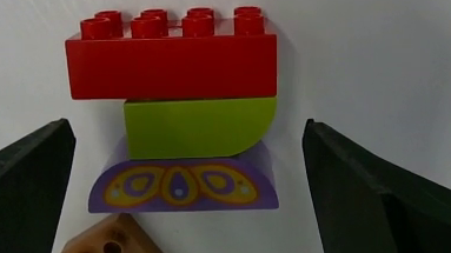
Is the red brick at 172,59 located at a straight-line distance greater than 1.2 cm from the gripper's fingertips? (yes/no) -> yes
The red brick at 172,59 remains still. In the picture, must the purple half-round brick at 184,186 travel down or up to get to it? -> up
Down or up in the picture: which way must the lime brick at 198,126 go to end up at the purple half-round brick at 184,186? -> down
